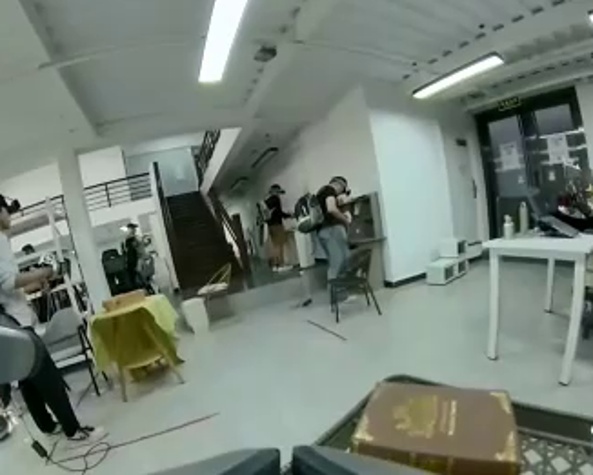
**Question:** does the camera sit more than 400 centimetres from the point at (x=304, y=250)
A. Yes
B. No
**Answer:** A

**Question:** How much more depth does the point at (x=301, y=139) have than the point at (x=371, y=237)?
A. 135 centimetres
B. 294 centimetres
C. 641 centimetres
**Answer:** A

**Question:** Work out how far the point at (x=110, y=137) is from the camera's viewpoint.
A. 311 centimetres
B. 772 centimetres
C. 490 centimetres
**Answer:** A

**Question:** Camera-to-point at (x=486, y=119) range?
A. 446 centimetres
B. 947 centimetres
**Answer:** A

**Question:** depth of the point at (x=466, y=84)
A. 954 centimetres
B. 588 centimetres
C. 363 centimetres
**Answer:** C

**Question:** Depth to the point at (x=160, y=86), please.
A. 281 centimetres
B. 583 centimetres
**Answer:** A

